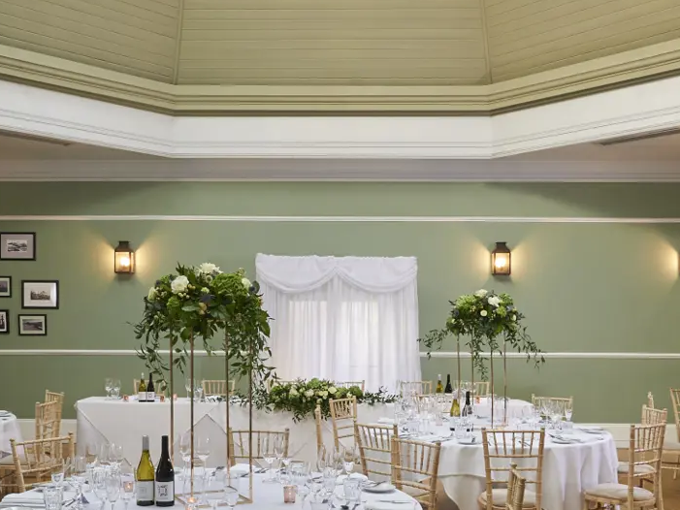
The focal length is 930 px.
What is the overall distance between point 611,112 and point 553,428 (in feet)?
13.4

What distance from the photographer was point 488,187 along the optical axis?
1147 centimetres

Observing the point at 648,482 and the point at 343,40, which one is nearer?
the point at 648,482

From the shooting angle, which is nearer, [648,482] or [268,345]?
[648,482]

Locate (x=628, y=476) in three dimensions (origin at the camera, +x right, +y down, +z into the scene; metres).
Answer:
(2.14, 1.65, 6.95)

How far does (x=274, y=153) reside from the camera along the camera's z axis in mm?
10989

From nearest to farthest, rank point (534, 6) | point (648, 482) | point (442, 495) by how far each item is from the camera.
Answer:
1. point (442, 495)
2. point (648, 482)
3. point (534, 6)

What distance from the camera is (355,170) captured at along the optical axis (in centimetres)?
1138

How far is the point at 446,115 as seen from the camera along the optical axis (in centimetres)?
1106

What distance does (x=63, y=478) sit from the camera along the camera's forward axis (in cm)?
435

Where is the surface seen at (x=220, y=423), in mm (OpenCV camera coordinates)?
(-1145, 1615, 8930)

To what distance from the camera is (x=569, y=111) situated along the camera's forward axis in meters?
10.4

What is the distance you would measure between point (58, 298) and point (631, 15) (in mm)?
7295

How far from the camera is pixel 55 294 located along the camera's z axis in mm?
11372

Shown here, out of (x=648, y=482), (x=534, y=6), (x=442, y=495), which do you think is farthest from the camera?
(x=534, y=6)

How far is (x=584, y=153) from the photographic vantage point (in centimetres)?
1097

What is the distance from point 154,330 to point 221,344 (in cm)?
728

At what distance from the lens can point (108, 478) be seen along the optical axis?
3.94 m

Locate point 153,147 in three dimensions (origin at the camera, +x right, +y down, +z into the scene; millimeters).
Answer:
(-2160, -1243, 10798)

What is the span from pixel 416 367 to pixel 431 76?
345 cm

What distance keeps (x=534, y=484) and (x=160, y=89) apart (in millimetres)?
6430

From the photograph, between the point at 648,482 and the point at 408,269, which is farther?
the point at 408,269

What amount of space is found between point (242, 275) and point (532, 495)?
3027 mm
